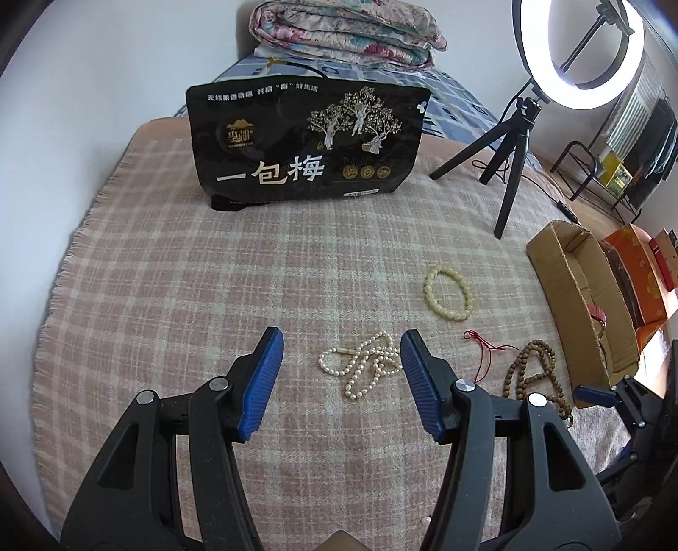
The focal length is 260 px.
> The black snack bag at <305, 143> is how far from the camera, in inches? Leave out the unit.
9.2
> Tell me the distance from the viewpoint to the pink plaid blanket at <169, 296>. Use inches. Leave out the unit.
7.8
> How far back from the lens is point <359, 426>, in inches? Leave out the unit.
6.8
